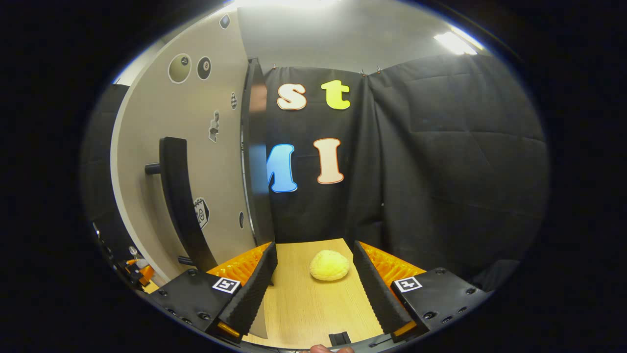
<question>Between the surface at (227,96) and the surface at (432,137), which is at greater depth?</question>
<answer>surface at (432,137)</answer>
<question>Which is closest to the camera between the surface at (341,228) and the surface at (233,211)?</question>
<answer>surface at (233,211)</answer>
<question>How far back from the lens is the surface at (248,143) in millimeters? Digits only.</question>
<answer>342</answer>
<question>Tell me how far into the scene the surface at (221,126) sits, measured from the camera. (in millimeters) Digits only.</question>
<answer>233</answer>
